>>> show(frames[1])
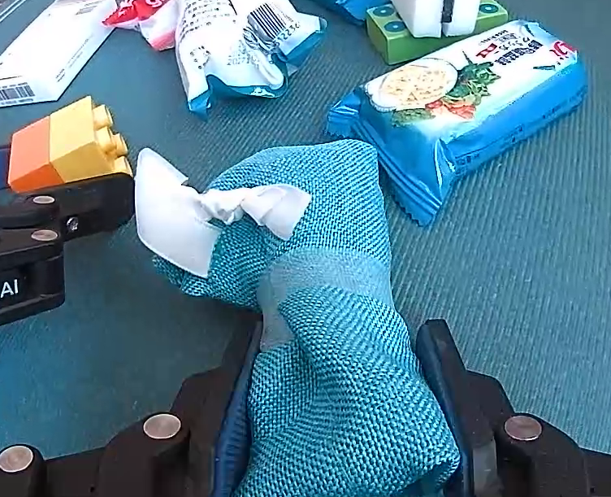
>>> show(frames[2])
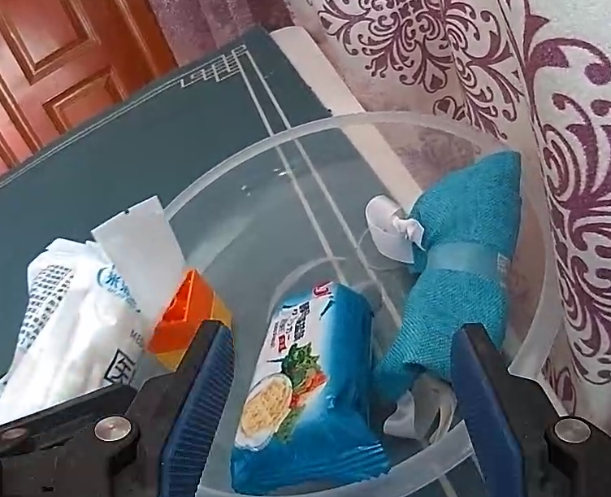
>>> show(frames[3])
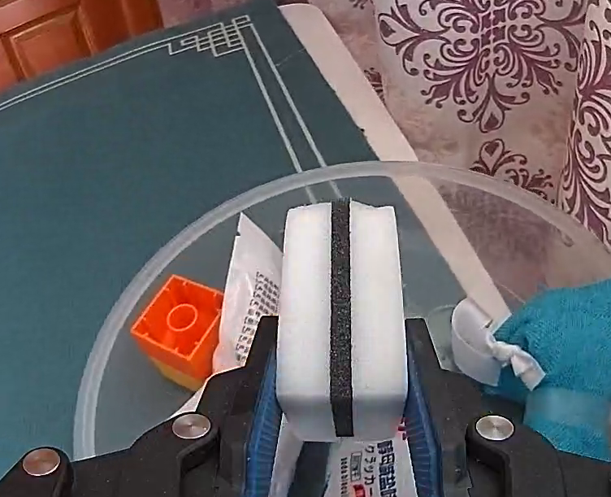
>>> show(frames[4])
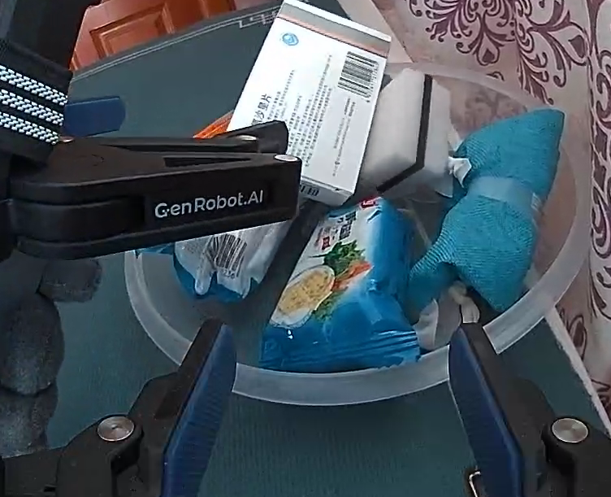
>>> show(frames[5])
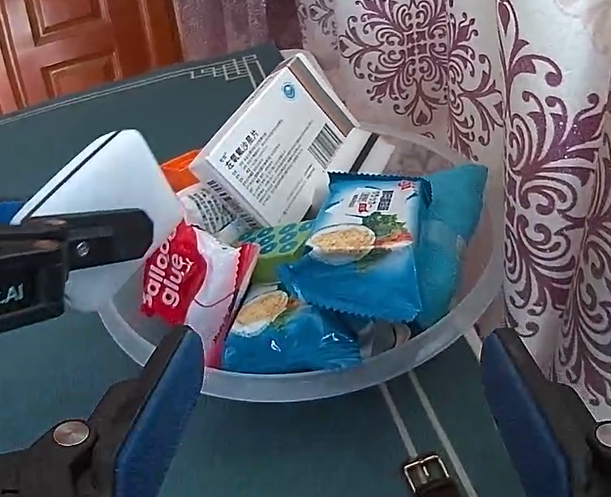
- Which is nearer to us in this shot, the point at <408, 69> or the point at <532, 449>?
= point at <532, 449>
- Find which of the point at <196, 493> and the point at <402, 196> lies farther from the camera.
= point at <402, 196>
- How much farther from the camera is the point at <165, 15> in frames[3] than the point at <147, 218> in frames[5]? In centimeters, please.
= 34
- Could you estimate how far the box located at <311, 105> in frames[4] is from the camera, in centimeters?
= 23
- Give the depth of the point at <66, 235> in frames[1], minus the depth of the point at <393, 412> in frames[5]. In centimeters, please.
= -6
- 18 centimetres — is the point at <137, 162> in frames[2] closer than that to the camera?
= no
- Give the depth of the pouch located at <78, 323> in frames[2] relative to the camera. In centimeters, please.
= 16
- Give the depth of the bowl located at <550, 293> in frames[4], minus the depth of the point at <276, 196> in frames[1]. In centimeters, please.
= 5
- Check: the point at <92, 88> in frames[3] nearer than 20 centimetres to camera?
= no
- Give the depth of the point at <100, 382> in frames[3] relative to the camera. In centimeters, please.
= 18
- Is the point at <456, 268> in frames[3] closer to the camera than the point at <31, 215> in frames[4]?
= no
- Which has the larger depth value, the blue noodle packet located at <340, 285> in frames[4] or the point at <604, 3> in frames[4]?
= blue noodle packet located at <340, 285> in frames[4]
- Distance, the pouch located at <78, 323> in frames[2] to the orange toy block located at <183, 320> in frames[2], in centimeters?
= 6
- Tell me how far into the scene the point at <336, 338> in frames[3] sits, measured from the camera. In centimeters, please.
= 10
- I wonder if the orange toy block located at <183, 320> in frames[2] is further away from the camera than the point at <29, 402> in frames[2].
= yes
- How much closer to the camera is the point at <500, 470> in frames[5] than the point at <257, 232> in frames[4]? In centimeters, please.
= 4
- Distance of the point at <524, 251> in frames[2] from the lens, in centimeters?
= 19
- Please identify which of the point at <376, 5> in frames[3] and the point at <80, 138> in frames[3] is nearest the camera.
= point at <376, 5> in frames[3]
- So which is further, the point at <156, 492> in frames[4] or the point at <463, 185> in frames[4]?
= point at <463, 185> in frames[4]
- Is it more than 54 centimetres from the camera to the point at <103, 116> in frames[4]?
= no
